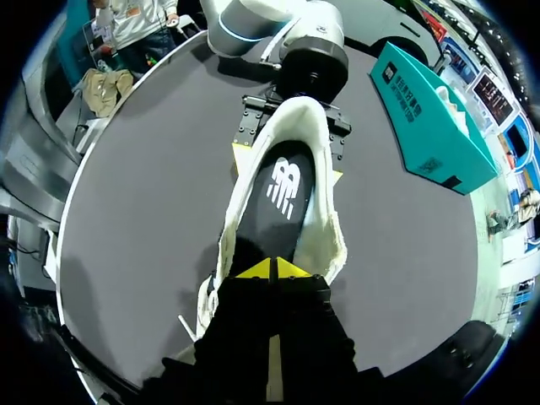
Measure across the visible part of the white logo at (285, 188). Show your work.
True size: about 2.7 cm
Opposite edges: (269, 185), (296, 191)
Size in pixels = sqrt((296 - 269)^2 + (191 - 185)^2) = 28 px
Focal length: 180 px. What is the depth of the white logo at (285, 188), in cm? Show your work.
Distance = focal length * true size / size in pixels = 180 * 2.7 / 28 = 17.4 cm
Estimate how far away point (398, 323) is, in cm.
16.0
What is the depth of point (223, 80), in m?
0.303
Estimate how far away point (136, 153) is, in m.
0.221
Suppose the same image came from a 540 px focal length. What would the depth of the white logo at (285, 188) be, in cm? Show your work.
Distance = focal length * true size / size in pixels = 540 * 2.7 / 28 = 52.1 cm
